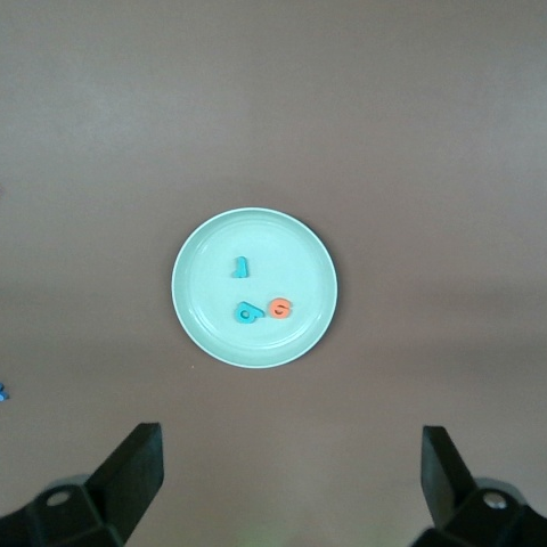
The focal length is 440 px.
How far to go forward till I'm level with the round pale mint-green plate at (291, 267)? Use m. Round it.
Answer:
0.39 m.
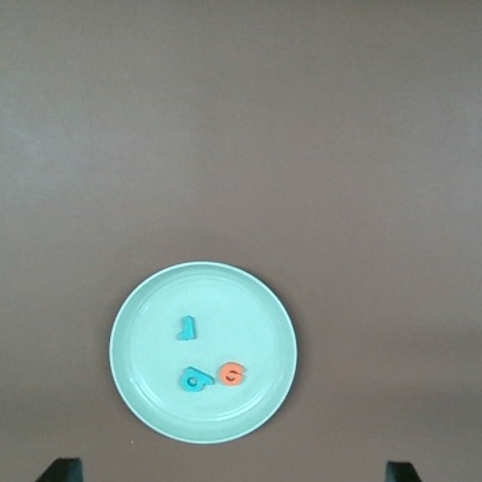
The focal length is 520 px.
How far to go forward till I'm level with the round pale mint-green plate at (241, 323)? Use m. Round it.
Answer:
0.40 m.
